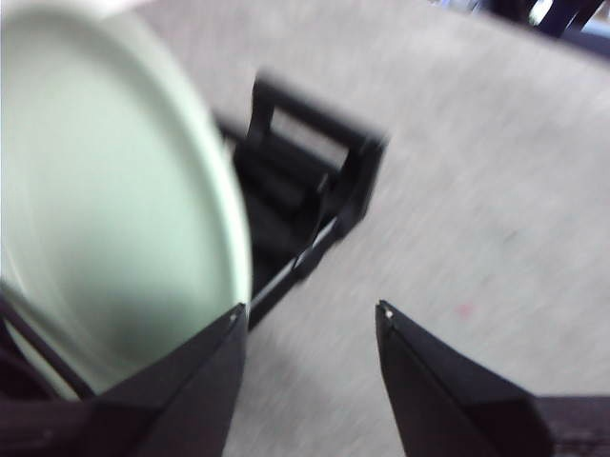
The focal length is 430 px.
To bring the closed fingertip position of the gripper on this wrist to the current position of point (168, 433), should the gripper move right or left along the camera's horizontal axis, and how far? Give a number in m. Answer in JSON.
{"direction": "left", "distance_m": 0.025}

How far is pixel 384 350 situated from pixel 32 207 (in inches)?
7.95

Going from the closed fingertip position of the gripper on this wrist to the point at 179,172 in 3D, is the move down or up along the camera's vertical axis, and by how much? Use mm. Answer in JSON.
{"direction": "up", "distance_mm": 51}

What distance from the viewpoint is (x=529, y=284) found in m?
0.33

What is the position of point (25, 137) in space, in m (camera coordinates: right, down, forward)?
(-0.142, -0.046, 0.216)

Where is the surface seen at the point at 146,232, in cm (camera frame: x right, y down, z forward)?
(-7.6, 0.2, 19.8)

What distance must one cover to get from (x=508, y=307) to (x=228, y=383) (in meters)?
0.27

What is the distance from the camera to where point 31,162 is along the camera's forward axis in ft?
0.72

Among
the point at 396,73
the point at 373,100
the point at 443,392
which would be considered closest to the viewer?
the point at 443,392

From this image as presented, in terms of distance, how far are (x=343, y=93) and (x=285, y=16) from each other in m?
0.18

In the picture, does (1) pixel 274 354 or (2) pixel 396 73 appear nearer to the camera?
(1) pixel 274 354

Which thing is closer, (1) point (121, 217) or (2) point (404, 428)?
(2) point (404, 428)

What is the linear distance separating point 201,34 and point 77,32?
0.39 metres

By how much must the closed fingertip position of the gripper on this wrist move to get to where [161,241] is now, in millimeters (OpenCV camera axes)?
(-67, -21, 62)

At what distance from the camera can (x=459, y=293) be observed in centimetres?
32.3

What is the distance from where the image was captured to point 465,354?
292 millimetres

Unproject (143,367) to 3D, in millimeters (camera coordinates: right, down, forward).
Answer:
(-81, 66, 208)

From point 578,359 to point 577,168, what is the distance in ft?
0.70

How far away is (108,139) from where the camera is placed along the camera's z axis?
7.73 inches

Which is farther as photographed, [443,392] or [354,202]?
[354,202]

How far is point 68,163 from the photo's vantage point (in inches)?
8.26

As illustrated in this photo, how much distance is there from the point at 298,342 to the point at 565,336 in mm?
189

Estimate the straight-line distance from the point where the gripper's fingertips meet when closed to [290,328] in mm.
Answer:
166

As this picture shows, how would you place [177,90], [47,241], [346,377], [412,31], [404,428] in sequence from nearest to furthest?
[404,428] < [177,90] < [47,241] < [346,377] < [412,31]

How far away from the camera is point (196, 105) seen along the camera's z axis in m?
0.17

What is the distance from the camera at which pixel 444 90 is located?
1.633ft

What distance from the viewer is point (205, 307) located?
0.19 m
